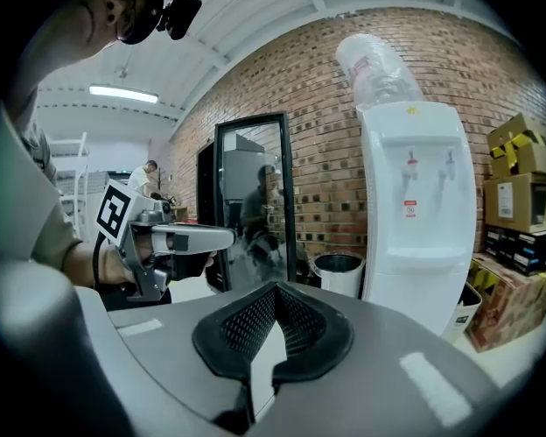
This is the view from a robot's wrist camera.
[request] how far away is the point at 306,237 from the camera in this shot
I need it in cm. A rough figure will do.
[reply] 83 cm
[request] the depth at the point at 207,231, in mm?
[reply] 154 mm
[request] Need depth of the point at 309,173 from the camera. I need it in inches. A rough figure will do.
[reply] 31 in
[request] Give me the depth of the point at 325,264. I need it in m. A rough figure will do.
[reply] 0.68 m
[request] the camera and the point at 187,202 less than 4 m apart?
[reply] yes
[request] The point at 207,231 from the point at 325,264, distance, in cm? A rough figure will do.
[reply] 68 cm
